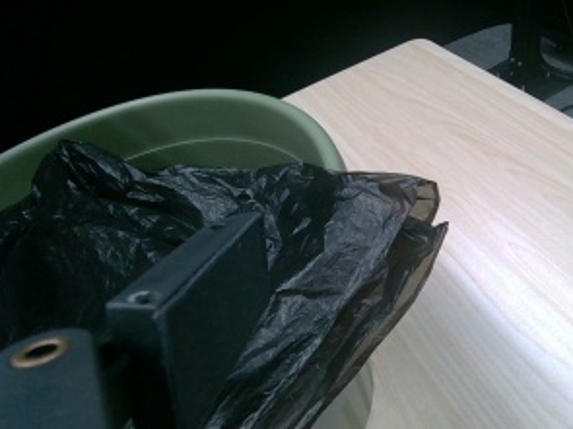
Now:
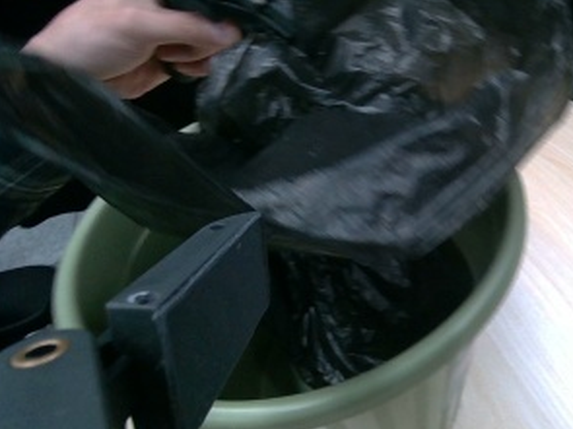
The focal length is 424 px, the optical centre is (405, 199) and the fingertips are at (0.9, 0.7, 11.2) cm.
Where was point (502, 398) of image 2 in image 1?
[411, 400]
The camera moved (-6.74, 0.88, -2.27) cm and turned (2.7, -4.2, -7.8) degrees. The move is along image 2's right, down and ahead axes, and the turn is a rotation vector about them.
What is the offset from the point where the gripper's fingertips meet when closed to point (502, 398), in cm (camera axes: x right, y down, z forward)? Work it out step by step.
In image 1: (411, 400)
Lens distortion: small
Without the rotation = (411, 400) rotated by (-2.7, 4.2, 7.8) degrees = (413, 426)
Shift in x = 413 - 502 = -89 px
Pixels from centre = 413 - 405 = 8 px
Depth = (focal length * move right - pixels from centre * move ahead) / shift = (424 * (-6.74) - 8 * (-2.27)) / (-89) = (-2857.76 - (-18.16)) / (-89) = -2839.6 / (-89) = 31.9 cm
Right of the camera = (x - centre x) * depth / focal length = (502 - 405) * 31.9 / 424 = 7.3 cm
Down from the camera = (y - centre y) * depth / focal length = (398 - 199) * 31.9 / 424 = 15.0 cm
Offset = (right, down, depth) - fingertips = (7.3, 15.0, 31.9) - (0.9, 0.7, 11.2) = (6.4, 14.3, 20.7) cm
Between the fingers? no
